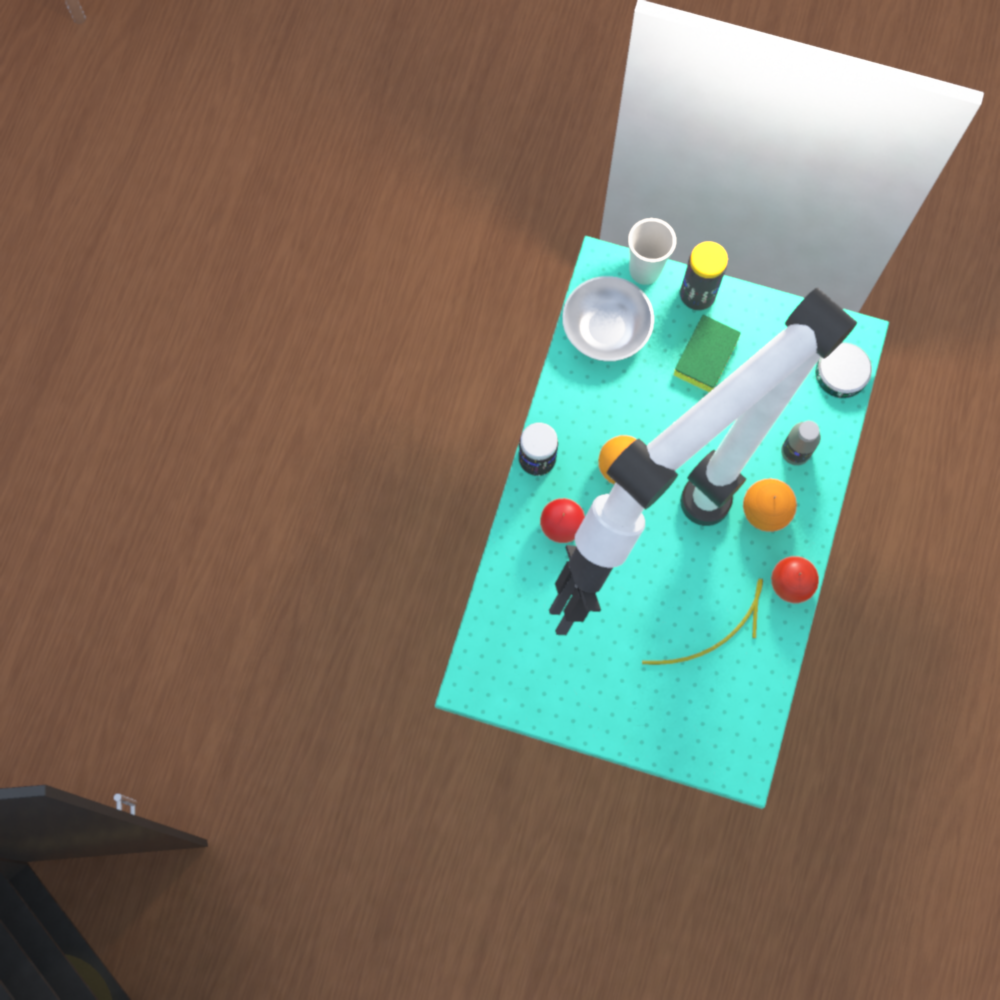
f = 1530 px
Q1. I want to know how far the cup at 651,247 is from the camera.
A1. Estimated at 2.48 meters.

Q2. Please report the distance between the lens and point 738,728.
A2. Estimated at 2.31 meters.

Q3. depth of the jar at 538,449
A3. 2.32 meters, roughly.

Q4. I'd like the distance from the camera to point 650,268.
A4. 2.42 meters from the camera.

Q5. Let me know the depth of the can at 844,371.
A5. The depth is 2.43 meters.

